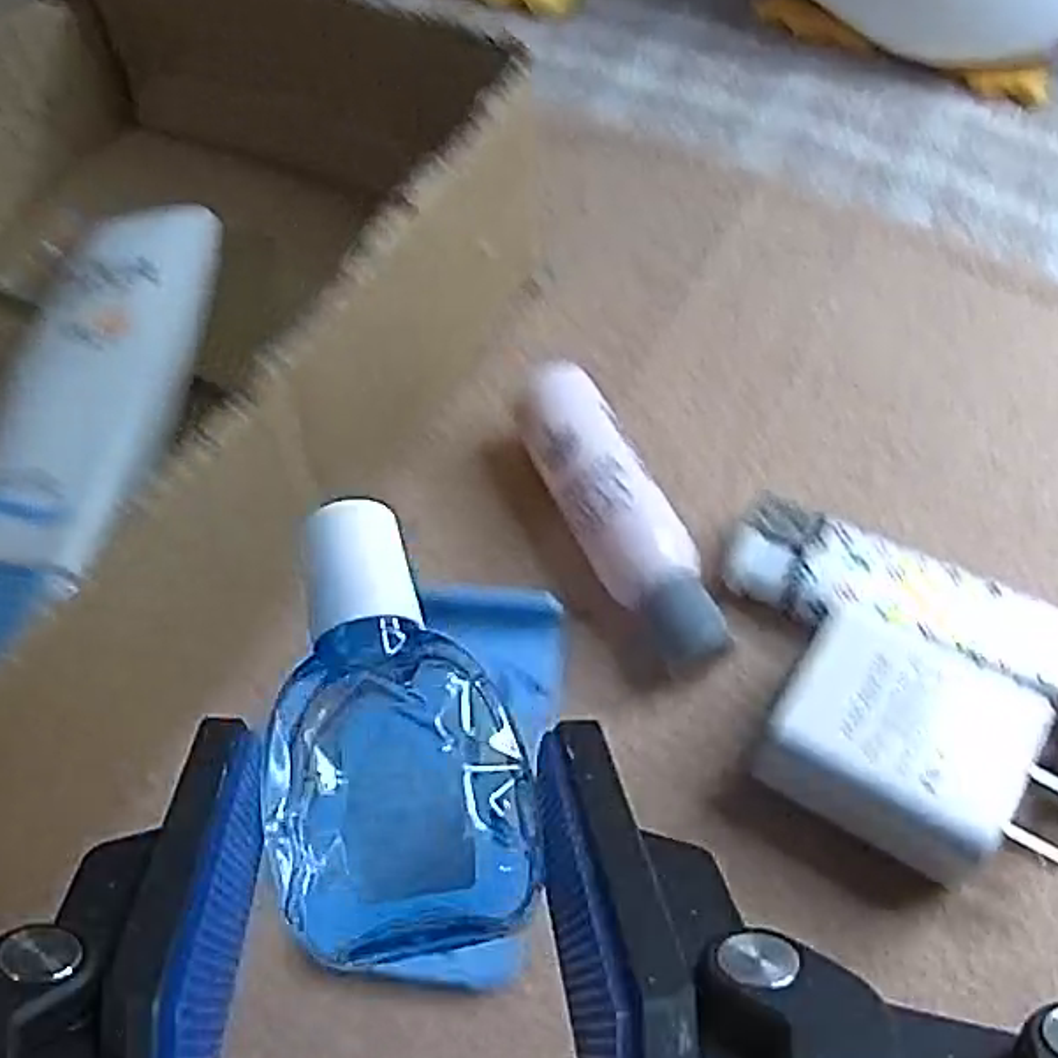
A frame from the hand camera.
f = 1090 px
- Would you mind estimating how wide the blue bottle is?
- Approximately 1.1 inches.
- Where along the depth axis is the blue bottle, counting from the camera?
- Approximately 4.4 inches.
